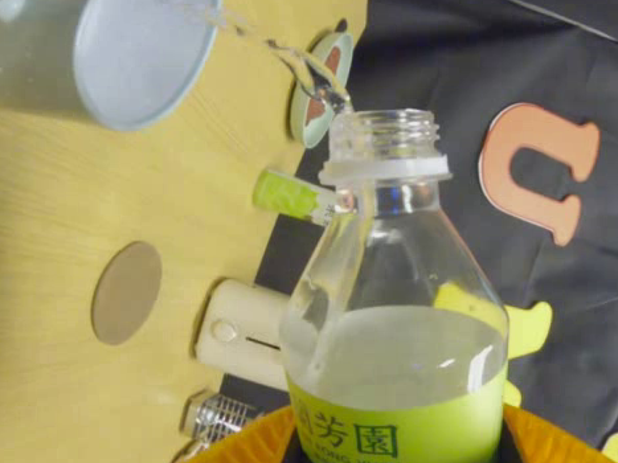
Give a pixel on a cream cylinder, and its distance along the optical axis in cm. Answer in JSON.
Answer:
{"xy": [240, 334], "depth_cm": 49.1}

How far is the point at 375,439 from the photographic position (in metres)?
0.088

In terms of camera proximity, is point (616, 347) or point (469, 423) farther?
point (616, 347)

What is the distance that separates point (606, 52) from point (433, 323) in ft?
3.635

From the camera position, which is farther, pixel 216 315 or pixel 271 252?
pixel 271 252

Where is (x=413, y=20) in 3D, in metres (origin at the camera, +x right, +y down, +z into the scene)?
(0.202, -0.535, 0.809)

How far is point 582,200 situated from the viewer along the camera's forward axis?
790mm

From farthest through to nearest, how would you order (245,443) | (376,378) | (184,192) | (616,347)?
(616,347), (184,192), (245,443), (376,378)

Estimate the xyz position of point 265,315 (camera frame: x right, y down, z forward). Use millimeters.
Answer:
(-54, 111, 488)

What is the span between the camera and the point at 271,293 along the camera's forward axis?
509 millimetres

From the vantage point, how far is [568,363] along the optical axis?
0.756 metres

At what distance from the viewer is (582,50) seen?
2.549 feet

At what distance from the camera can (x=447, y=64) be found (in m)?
0.789

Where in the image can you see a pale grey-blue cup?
[86,31]

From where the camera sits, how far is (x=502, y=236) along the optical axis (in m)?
0.792

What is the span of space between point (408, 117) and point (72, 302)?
295 mm

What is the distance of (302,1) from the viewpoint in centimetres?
48.8

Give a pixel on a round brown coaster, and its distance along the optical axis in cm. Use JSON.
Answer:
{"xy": [127, 293], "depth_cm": 35.1}

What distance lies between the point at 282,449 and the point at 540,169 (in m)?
0.872

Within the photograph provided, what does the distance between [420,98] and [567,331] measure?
2.126 feet

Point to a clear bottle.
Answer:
[396, 345]
